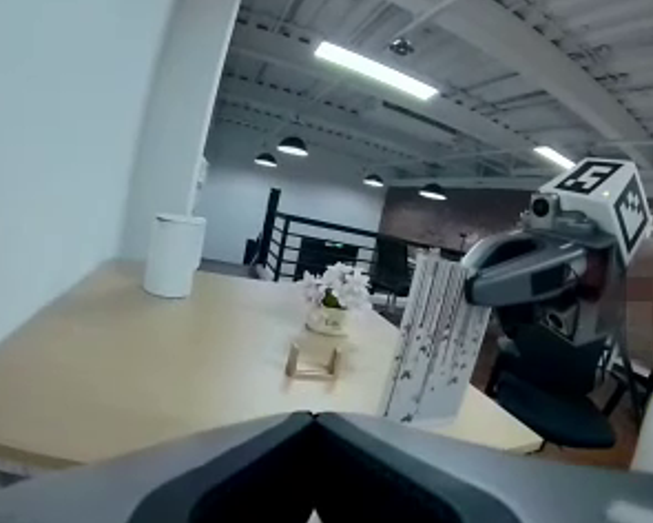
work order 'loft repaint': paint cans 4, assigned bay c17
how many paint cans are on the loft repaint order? the order lists 4 paint cans.
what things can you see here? table, potted flowers, small wooden stand, white cylinder, patterned white item, robot gripper, chairs, railing, ceiling lights
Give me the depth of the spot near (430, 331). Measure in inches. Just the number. 10.0
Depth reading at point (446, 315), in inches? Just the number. 10.1
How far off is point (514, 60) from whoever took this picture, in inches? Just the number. 92.1
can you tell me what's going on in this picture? a robot gripper with black and white markers is by a patterned white item at a light wood table, with a flower pot and a small wooden stand nearby, in a big room with hanging lamps.
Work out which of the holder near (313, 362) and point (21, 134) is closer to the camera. point (21, 134)
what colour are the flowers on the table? white
